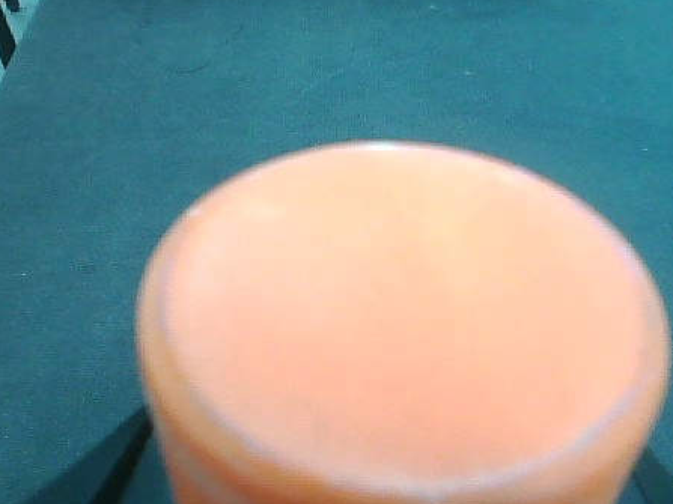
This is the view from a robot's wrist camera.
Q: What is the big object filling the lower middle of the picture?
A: A cylindrical object with a flat, round top
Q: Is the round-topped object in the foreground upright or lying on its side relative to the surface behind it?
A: It appears to be upright, with its flat round end facing up toward the camera.
Q: Give the depth of the point at column 505, row 47 relative to the camera. Give it in m. Just the number.
A: 0.696
Q: how much further is the point at column 657, row 268 than the point at column 405, row 361 from the cam
Give it in m. Just the number.
A: 0.446
Q: I'd like the distance from the camera to the point at column 3, row 209. Give it in m. Just the number.
A: 0.582
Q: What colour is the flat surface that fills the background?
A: The background surface is dark teal.
